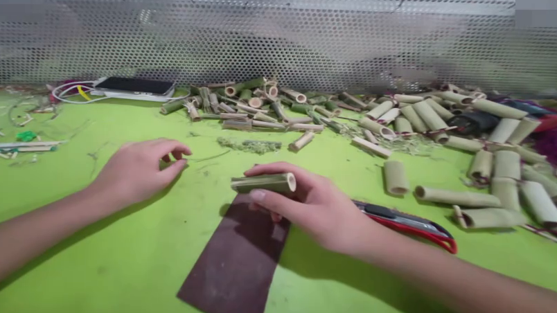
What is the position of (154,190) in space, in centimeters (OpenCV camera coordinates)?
(-15.0, 5.7, 25.7)

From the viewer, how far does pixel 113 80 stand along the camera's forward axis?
1.455ft

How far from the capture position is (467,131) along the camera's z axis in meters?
0.467

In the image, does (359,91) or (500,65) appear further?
(500,65)

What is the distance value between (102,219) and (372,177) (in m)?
0.372

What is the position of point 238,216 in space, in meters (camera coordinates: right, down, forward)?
(-0.052, 0.097, 0.286)

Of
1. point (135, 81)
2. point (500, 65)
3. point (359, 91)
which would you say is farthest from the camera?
point (500, 65)

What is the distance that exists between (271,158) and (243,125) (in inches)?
4.24

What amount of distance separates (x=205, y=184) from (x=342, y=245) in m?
0.189

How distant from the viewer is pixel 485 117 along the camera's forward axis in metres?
0.460

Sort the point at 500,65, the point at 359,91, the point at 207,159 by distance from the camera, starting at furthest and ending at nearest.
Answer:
the point at 500,65, the point at 359,91, the point at 207,159

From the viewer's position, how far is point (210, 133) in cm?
40.7

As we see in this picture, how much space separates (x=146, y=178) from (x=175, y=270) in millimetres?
124

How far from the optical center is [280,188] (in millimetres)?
235

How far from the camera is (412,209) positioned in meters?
0.355

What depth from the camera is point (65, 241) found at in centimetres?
21.0

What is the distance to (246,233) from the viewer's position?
0.273 meters

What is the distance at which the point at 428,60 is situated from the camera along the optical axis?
71.9cm

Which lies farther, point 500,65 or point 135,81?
point 500,65

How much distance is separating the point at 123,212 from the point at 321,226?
212 mm

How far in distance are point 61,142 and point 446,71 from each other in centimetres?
101.0

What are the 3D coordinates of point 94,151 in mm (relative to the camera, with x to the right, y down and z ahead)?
(-306, -8, 320)
